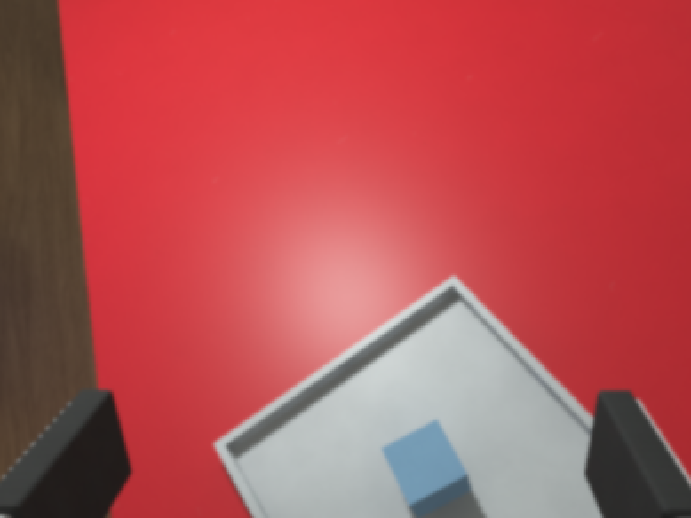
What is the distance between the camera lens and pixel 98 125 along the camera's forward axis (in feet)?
2.522

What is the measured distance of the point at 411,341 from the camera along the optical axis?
1.621 ft

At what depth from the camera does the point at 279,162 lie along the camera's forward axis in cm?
65.8

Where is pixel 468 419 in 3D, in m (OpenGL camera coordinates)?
(0.093, -0.123, -0.444)

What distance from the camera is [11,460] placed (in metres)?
1.393

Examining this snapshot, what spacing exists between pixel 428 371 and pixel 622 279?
0.585 ft

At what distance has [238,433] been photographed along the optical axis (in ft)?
1.541

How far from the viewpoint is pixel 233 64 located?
0.775 metres

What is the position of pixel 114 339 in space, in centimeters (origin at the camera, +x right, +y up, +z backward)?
(-21.5, -7.7, -57.4)

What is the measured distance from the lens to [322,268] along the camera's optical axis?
564 millimetres

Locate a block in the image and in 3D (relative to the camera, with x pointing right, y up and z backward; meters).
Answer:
(427,469), at (0.054, -0.141, -0.387)

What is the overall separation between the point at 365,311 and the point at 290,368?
81 mm

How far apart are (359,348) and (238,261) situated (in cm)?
17.0

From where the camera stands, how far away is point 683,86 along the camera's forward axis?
23.09 inches
